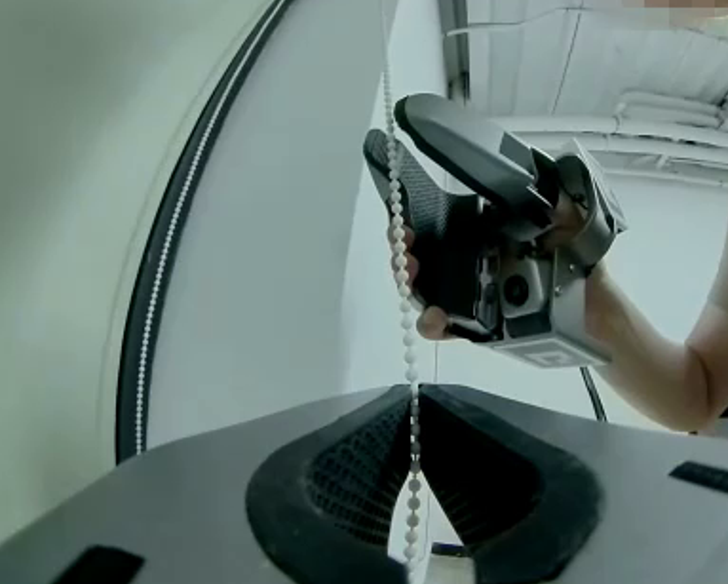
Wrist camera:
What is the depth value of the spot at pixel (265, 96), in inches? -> It's roughly 14.1 in from the lens.
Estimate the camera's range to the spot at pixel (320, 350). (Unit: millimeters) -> About 244 mm.
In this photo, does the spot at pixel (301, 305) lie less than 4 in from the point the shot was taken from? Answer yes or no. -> no
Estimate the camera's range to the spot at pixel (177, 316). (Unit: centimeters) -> 31.8 cm, roughly.
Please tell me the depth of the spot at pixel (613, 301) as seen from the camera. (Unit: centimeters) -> About 15.1 cm from the camera.
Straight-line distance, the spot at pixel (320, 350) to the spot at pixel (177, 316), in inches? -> That's roughly 7.7 in.
